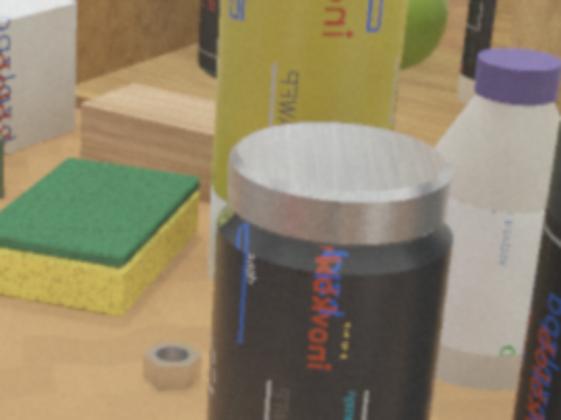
camera to the jar seen at [321, 375] distance pls
A: 3.6 inches
B: 14.2 inches
C: 7.2 inches
D: 28.1 inches
B
Does pixel [61, 135] appear deeper in the image than pixel [499, 321]?
A: Yes
B: No
A
Less than 27 inches between the lens and the nut seen at [172, 367]?
A: No
B: Yes
B
Does pixel [431, 272] sit beyond the 30 inches mark from the camera?
A: No
B: Yes
A
